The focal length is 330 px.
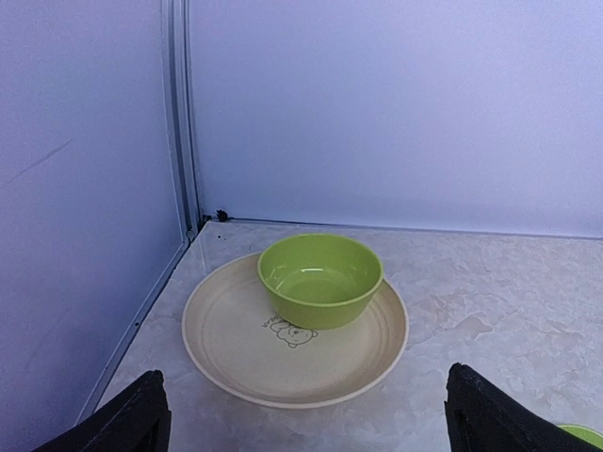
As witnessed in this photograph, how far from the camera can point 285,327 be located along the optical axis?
29.6 centimetres

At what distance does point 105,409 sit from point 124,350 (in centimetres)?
25.7

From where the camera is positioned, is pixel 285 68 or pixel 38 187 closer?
pixel 38 187

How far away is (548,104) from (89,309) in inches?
25.81

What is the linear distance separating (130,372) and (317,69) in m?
0.410

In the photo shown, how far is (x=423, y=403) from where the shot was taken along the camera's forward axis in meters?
0.226

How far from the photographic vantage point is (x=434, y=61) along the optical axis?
38.6 centimetres

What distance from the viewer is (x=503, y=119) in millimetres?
410

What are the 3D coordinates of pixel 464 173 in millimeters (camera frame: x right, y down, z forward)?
(243, -80, 458)

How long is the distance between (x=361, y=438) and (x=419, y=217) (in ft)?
1.194

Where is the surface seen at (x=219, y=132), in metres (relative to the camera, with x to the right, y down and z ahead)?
(-0.121, -0.137, 0.461)

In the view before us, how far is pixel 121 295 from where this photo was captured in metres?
0.332

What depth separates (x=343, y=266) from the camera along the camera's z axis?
33.8 cm

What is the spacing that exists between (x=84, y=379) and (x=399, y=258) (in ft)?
1.246

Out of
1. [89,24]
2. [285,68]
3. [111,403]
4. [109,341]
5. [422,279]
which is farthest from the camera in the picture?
[285,68]

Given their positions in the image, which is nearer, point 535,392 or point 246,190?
point 535,392

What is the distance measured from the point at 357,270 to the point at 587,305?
31.1 centimetres

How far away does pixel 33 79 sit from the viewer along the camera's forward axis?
18.2 centimetres

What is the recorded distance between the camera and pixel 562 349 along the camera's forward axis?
0.829ft

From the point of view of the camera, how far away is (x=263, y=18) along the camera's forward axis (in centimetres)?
37.8

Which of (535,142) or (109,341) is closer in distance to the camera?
(109,341)

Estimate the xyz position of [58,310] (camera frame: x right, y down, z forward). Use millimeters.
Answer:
(-213, 73, 231)

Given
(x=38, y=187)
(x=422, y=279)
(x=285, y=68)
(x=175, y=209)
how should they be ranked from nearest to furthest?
1. (x=38, y=187)
2. (x=422, y=279)
3. (x=285, y=68)
4. (x=175, y=209)
